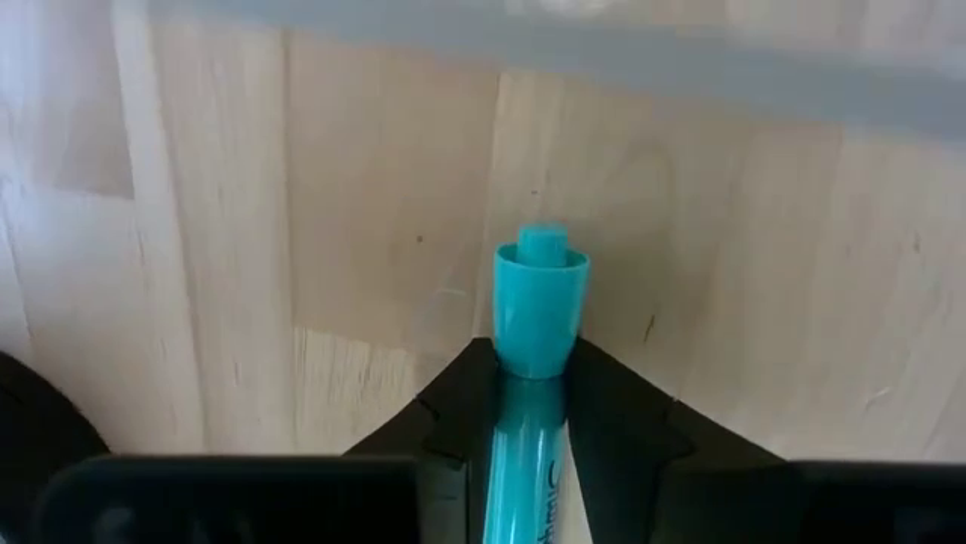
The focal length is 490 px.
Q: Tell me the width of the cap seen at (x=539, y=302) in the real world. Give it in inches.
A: 0.6 in
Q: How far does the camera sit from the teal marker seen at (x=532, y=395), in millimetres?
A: 87 mm
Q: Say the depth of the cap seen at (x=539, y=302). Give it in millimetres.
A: 82 mm
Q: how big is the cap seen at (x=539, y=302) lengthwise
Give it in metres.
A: 0.027 m
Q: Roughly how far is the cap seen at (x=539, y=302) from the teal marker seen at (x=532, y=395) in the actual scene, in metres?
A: 0.017 m
